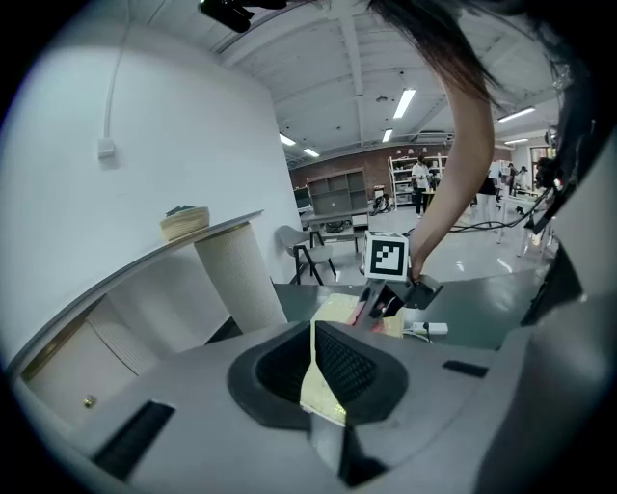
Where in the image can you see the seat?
(310, 255)

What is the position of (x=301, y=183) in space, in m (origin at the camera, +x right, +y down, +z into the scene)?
(-0.321, -2.541, 5.557)

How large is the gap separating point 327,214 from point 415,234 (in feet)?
7.050

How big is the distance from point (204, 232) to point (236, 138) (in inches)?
49.92

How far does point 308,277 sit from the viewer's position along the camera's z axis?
2.045 m

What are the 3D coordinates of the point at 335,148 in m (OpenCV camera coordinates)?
(0.996, -3.835, 4.957)

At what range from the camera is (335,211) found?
2351mm

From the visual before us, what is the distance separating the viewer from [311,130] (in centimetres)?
344.7

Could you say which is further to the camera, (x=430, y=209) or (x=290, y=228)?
(x=290, y=228)

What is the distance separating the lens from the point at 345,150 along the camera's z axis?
5.037 meters

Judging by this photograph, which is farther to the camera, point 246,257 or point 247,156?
point 247,156

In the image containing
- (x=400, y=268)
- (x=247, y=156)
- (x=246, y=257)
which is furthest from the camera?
(x=247, y=156)

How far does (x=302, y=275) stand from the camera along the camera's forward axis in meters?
2.126

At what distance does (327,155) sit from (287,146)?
5.846ft

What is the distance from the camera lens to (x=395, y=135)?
3.952 m

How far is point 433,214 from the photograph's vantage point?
191mm

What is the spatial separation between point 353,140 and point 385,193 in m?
2.316

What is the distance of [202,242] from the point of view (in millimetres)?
514
